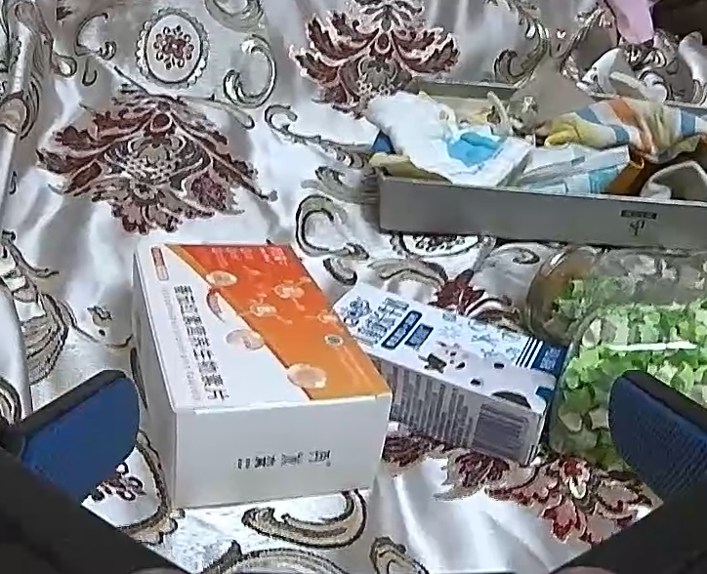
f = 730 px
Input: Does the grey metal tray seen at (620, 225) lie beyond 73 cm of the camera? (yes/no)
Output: No.
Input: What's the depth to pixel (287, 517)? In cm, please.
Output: 24.0 cm.
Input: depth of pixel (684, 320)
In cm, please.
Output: 31.5 cm.
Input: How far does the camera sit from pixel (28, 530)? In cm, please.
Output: 7.2 cm.
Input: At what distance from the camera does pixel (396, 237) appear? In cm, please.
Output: 47.3 cm.
